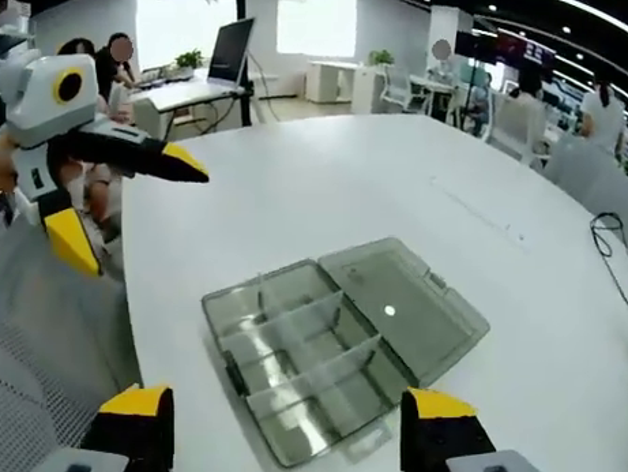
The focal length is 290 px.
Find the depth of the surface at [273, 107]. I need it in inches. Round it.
It's about 165 in away.

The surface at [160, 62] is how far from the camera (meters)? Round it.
Roughly 3.34 m from the viewpoint.

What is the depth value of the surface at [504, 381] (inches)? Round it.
9 in or so.

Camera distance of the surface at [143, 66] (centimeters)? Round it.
Somewhere near 325 cm.

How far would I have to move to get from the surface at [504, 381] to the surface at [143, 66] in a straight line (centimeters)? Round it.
Roughly 492 cm in a straight line.

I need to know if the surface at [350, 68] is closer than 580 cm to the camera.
yep

